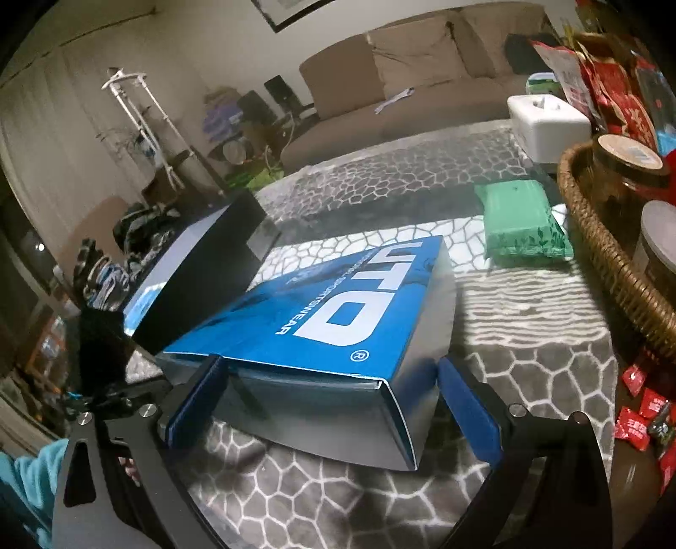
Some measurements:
extra depth of pixel (500, 93) over pixel (541, 187)	479 millimeters.
estimated 3D distance, pixel (419, 383) to pixel (417, 73)	1597 millimeters.
camera-to-pixel (119, 324) distance	242 millimeters.
pixel (234, 176) camera range	1919 millimeters.
deeper of pixel (419, 383) and pixel (417, 73)	Pixel (417, 73).
depth reading for pixel (360, 231)	396 millimeters.
